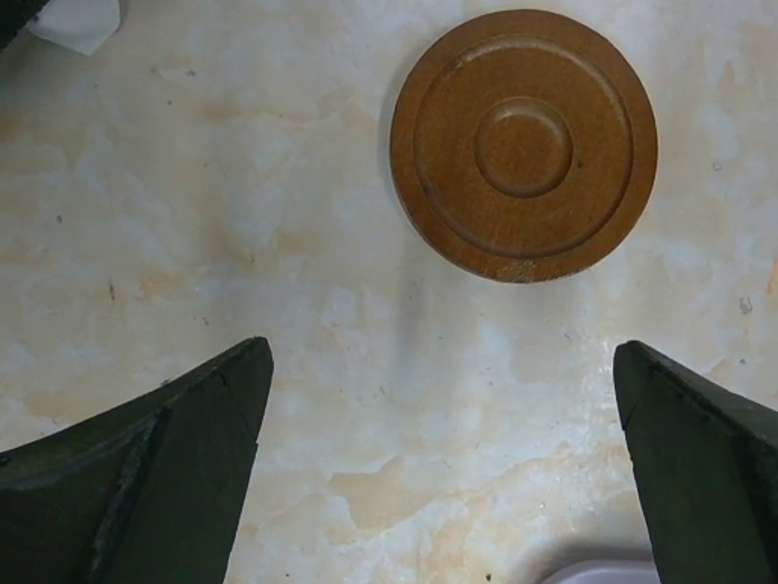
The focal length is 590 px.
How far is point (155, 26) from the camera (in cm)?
23.1
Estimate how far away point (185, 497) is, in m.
0.102
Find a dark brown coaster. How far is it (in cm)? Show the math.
Pixel: (524, 129)
Edges: (523, 11), (523, 282)
Span in the image = 282 - 11 = 271 px
True span ≈ 10.9 cm
Depth = focal length · true span / span in the image = 590 · 10.9 / 271 = 23.7 cm
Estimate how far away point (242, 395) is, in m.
0.131
